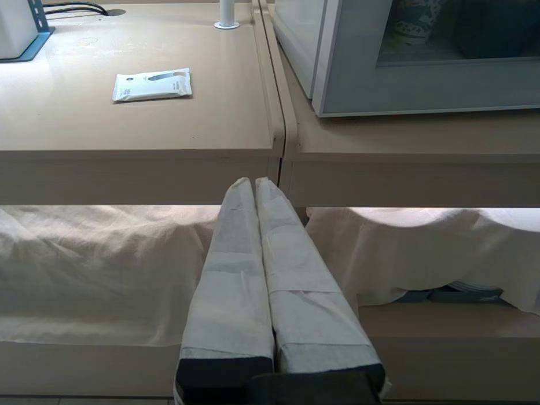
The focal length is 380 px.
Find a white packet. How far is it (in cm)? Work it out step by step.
Position in the image: (150, 85)
Endpoints: (114, 89), (189, 81)
Apparent size = √((189 - 114)² + (89 - 81)²) = 75 px
True size ≈ 12.3 cm
Distance from the camera = focal length × true size / apparent size = 380 × 12.3 / 75 = 62.3 cm
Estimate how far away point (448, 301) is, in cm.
88.3
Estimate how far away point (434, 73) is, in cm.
48.7
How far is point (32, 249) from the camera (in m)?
0.825
